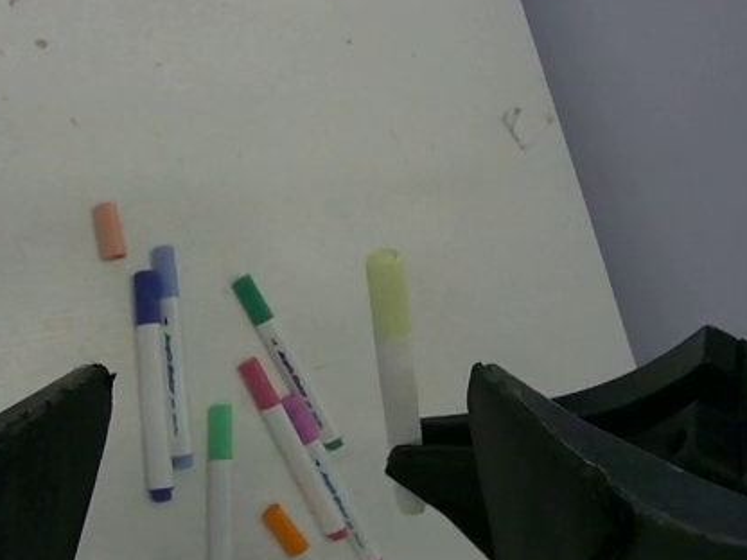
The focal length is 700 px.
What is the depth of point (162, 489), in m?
0.361
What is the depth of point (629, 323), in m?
0.749
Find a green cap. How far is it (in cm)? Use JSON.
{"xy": [246, 289], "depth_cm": 42.8}
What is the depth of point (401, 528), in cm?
46.3
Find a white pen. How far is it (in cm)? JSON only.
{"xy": [295, 406], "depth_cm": 42.6}
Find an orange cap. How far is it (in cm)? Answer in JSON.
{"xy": [279, 523], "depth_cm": 40.0}
